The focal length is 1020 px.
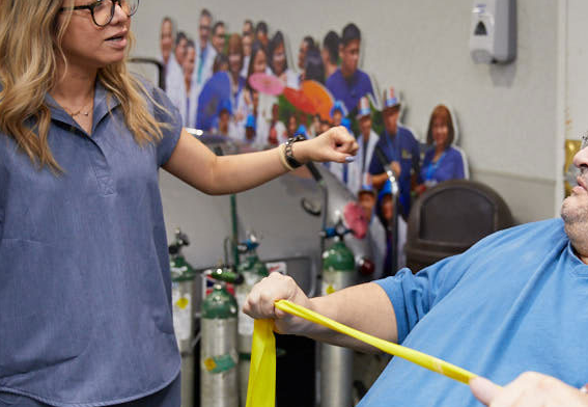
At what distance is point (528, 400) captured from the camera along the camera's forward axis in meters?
1.11

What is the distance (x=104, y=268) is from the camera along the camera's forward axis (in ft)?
6.84

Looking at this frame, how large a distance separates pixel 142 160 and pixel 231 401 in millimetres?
1533

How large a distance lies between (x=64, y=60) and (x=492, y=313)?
1.03 m

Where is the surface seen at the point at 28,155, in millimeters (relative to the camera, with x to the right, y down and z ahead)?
(-523, -94, 2052)

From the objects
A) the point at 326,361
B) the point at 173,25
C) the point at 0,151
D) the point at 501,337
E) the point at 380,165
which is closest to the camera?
the point at 501,337

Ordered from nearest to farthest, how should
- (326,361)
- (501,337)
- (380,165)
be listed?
(501,337) < (326,361) < (380,165)

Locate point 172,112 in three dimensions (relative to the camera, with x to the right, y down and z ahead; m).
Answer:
(-0.27, -0.20, 2.33)

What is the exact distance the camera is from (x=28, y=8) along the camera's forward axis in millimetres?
2097

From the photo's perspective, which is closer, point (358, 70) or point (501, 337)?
point (501, 337)

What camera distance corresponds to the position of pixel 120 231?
2104 mm

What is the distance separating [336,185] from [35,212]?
215cm

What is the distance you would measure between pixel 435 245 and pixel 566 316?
2161 millimetres

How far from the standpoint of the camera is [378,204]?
4.56m

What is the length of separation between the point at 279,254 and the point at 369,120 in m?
1.02

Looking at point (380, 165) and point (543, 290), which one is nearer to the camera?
point (543, 290)

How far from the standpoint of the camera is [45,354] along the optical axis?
6.73 ft

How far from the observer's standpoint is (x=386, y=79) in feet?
14.9

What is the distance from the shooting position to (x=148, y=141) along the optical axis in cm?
220

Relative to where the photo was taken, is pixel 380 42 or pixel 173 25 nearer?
pixel 380 42

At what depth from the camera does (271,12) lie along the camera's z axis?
5294 millimetres

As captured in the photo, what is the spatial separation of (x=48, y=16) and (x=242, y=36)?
3.49 metres

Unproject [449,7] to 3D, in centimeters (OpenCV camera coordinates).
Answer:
(64, -81, 424)
